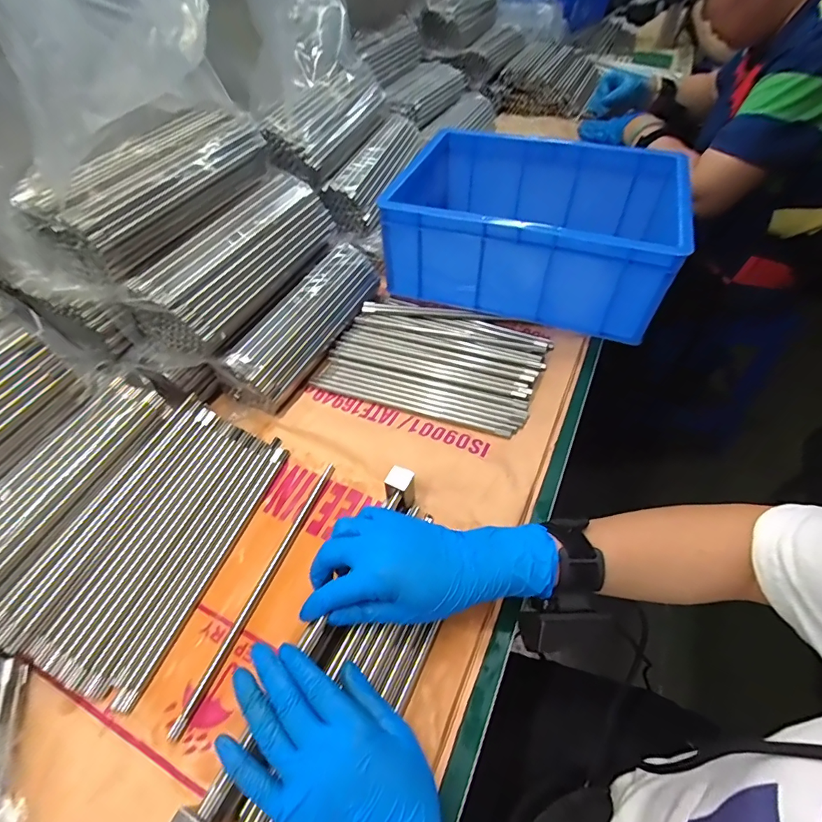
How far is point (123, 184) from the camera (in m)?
0.407
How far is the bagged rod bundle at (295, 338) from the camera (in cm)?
52.3
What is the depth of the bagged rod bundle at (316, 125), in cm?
61.0
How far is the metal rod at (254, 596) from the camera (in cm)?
38.0
